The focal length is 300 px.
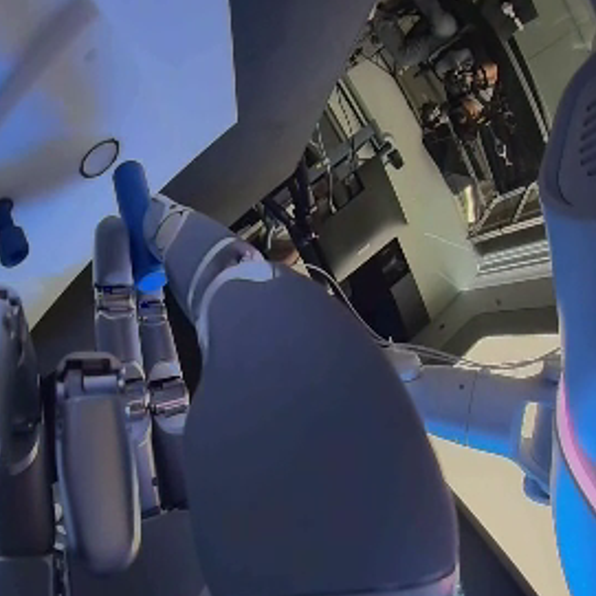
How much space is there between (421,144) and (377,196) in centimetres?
198.2

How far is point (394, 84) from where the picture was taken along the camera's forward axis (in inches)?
111.30

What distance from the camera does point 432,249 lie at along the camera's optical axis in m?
3.190

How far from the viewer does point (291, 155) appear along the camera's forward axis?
49.5 centimetres

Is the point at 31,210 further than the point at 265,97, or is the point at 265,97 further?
the point at 265,97

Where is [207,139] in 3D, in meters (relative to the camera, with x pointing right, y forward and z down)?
(-0.064, 0.210, -0.099)

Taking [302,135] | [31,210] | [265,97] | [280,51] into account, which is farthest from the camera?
[302,135]

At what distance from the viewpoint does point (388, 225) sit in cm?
151.6

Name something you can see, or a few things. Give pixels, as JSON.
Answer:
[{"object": "peg", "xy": [133, 210]}]

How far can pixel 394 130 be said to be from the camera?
2911 millimetres

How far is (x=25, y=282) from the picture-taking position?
13.4 centimetres

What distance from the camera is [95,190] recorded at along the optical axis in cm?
13.2

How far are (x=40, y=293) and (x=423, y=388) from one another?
47.9 centimetres

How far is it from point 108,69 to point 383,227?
153.6cm

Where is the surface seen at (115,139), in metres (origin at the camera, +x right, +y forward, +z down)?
(-0.082, 0.115, -0.063)

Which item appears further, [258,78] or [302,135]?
[302,135]

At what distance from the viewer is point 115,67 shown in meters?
0.084

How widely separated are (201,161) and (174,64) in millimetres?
134
